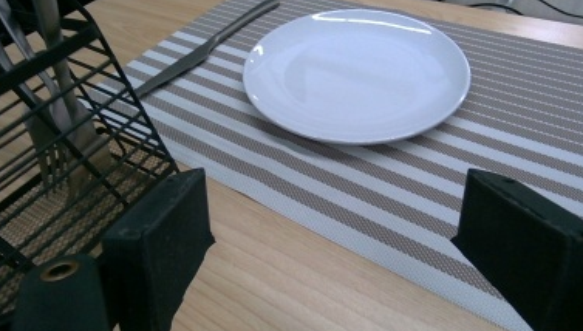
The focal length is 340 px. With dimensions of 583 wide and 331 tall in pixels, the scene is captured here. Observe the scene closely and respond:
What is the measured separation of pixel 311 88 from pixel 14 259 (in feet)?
0.817

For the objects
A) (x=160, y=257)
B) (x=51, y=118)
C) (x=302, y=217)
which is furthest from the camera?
(x=302, y=217)

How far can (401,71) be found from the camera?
31.1cm

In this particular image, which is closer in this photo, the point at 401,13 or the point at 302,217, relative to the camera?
the point at 302,217

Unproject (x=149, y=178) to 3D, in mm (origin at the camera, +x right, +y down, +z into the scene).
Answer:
(-108, 10, 259)

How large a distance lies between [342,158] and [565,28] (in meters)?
0.295

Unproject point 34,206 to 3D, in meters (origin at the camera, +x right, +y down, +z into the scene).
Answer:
(-0.194, 0.031, 0.259)

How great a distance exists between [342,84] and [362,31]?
3.51 inches

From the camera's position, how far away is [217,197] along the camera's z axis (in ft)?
0.812

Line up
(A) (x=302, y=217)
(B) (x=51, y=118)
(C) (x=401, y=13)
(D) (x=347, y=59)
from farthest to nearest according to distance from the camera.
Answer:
1. (C) (x=401, y=13)
2. (D) (x=347, y=59)
3. (A) (x=302, y=217)
4. (B) (x=51, y=118)

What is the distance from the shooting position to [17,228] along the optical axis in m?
0.248

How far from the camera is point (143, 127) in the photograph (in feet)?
0.988

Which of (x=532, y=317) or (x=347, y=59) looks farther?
(x=347, y=59)

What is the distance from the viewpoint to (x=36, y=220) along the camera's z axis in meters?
0.251

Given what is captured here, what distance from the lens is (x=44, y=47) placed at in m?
0.416

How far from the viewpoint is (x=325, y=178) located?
247mm

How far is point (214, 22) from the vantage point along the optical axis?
0.419 meters

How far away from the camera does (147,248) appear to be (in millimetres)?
65

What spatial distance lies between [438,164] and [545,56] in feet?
0.606

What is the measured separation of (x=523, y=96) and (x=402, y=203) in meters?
0.160

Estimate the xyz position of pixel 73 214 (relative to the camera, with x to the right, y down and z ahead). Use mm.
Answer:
(-160, 36, 251)

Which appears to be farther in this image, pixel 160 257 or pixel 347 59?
pixel 347 59

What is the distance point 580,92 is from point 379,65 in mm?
173
